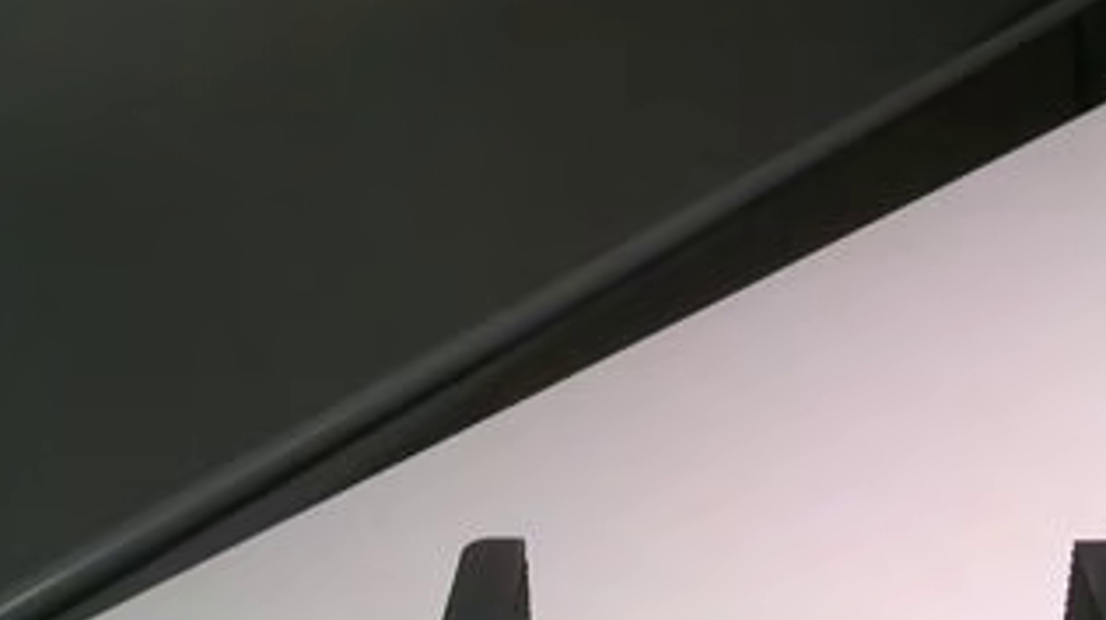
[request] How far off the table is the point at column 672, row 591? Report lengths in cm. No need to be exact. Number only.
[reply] 0
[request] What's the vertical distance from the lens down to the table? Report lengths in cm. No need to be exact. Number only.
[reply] 24
